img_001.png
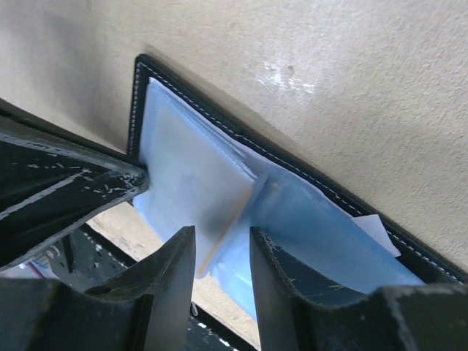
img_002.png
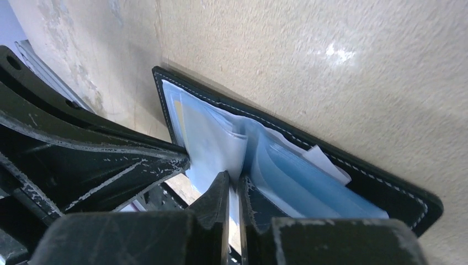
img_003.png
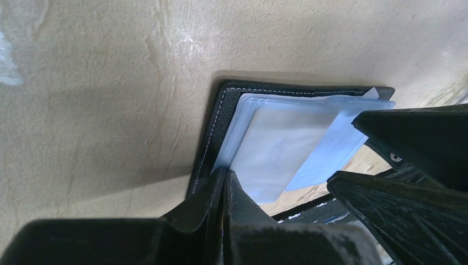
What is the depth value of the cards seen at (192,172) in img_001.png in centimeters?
About 14.5 cm.
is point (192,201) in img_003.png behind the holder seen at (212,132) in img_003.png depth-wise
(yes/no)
No.
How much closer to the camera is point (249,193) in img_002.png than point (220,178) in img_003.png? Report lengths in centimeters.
2.1 cm.
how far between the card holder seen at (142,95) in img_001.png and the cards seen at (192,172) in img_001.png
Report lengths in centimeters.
About 4.2 cm.
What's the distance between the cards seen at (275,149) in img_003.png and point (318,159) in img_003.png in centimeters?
About 5.5 cm.
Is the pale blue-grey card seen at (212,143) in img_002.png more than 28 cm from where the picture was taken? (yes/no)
No.
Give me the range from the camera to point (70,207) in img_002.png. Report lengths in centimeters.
About 13.3 cm.
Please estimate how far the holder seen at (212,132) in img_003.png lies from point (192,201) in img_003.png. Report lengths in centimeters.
About 4.6 cm.
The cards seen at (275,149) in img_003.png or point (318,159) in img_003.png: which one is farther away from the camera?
Point (318,159) in img_003.png.
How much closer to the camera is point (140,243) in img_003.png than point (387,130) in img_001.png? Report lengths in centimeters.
7.2 cm.
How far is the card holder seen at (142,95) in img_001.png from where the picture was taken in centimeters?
About 14.4 cm.
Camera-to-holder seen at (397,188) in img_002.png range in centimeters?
About 8.5 cm.
